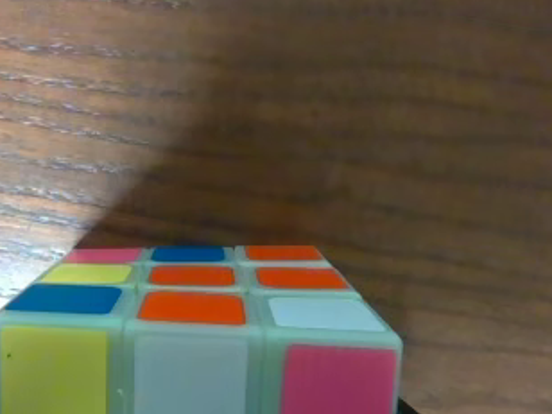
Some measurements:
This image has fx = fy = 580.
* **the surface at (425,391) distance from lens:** 5.6 inches
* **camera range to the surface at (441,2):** 5.2 inches
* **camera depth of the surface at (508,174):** 5.4 inches
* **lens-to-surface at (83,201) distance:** 5.0 inches
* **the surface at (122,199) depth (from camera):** 5.0 inches
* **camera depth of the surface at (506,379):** 5.6 inches
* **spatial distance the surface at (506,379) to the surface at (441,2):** 3.4 inches
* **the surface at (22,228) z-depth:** 4.9 inches
